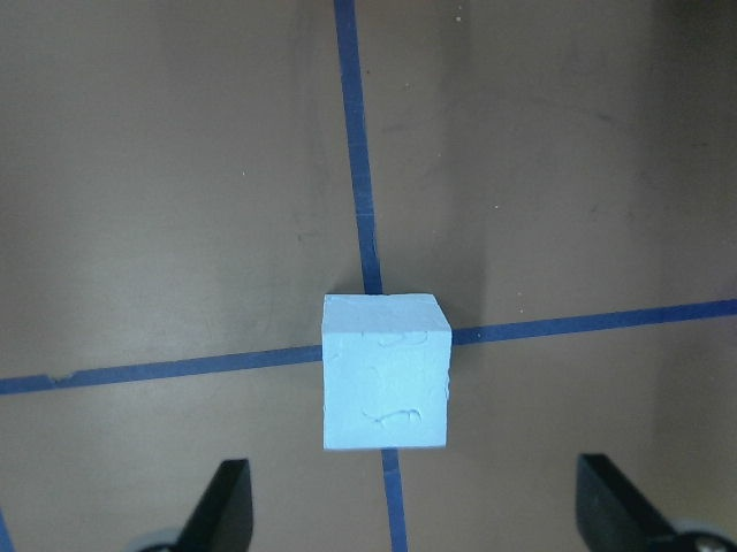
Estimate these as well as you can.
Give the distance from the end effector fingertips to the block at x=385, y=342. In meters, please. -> 0.084 meters
